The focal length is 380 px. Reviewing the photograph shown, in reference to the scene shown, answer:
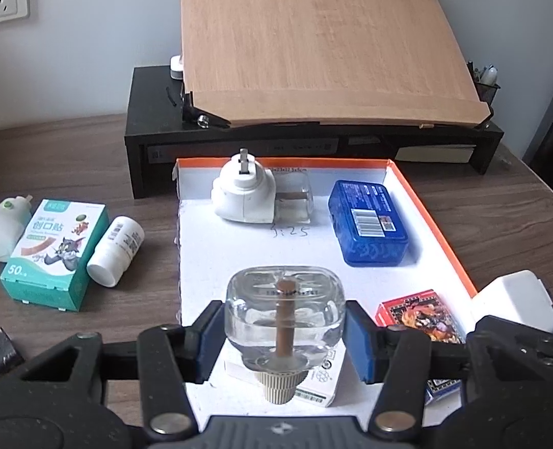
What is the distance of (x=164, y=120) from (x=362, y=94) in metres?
0.207

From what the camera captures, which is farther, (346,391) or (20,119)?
(20,119)

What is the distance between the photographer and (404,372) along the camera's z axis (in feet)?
0.256

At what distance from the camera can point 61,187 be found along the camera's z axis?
37.6 cm

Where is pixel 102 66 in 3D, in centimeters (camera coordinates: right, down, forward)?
(-24.6, -22.2, 46.2)

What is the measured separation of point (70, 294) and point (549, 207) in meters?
0.614

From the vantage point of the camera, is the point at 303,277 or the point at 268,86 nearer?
the point at 303,277

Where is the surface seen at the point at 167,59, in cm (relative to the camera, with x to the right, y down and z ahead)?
(-15.4, -23.2, 48.4)

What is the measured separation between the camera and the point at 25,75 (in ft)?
1.406

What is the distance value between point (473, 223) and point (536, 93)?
579 mm

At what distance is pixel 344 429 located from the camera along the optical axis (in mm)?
58

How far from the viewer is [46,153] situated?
0.420 meters

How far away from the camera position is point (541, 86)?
704 mm

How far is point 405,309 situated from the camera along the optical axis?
285 millimetres

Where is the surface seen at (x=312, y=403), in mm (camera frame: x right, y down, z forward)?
(24, 121, 237)

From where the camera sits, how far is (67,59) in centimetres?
43.8

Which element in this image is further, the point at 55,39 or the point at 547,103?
the point at 547,103

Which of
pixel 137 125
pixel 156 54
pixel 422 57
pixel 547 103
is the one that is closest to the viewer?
pixel 137 125

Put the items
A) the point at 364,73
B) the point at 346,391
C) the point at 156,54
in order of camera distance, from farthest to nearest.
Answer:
the point at 156,54, the point at 364,73, the point at 346,391

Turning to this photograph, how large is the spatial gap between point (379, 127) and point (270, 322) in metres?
0.327

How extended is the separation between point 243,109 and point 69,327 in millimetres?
243

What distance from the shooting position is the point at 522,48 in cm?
61.6

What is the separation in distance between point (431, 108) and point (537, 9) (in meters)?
0.499
